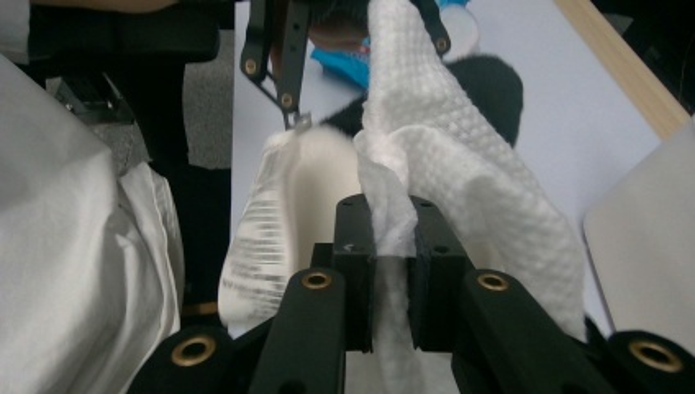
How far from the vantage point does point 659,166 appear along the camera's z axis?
26.4cm

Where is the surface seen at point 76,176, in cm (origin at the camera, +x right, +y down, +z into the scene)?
(-27.4, -2.2, 35.7)

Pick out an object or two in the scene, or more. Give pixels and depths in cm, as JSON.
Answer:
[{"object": "wipe", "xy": [459, 164], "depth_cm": 10.2}, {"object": "toy", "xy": [315, 181], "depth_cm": 12.8}]

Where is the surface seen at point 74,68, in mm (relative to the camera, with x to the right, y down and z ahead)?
(-333, -159, 431)

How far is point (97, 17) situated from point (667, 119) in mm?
746

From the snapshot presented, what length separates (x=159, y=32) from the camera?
1.440 ft

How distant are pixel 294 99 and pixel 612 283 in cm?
31.6

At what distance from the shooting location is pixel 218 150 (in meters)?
1.265

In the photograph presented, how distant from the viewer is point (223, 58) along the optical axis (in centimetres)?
154.3

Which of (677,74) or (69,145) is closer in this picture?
(69,145)

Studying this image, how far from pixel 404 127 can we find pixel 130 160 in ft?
4.443

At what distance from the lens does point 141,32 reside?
0.436m

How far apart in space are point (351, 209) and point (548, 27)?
0.593 meters

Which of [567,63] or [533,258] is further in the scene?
[567,63]

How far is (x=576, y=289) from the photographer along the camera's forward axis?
0.312ft

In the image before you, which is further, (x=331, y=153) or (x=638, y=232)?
(x=638, y=232)

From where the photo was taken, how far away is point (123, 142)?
1266 mm

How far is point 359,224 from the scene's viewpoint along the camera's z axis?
91mm
